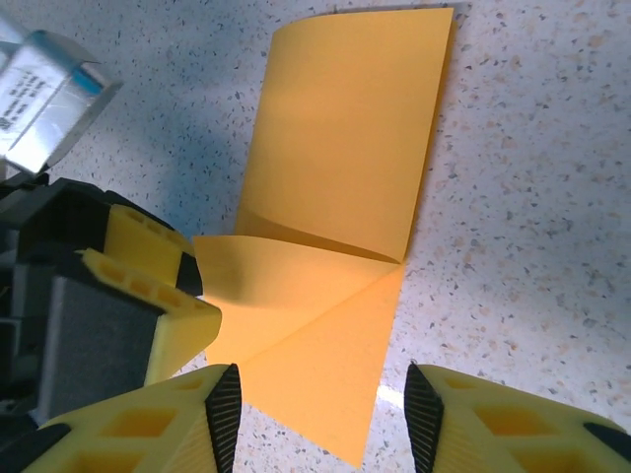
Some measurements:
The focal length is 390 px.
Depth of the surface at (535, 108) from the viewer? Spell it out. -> fourteen centimetres
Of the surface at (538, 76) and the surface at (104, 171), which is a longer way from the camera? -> the surface at (104, 171)
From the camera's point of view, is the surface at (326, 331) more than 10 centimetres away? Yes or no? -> yes
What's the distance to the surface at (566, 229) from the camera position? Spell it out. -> thirteen centimetres
